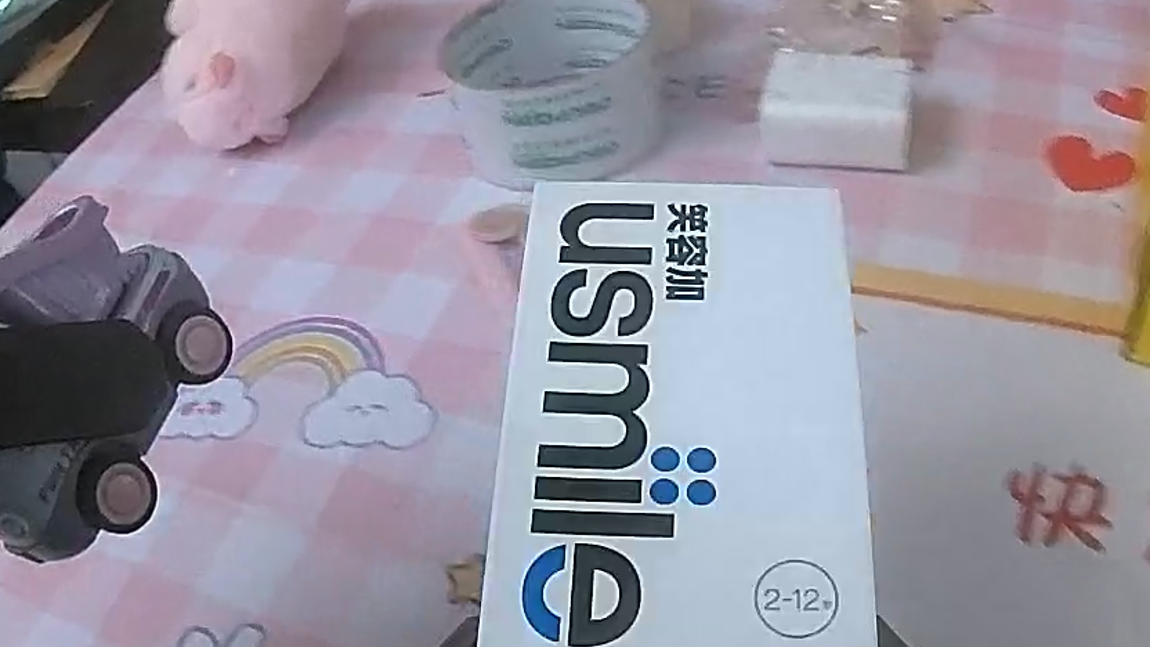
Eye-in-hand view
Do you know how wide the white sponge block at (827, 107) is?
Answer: 5.1cm
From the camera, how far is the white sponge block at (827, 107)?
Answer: 34.0cm
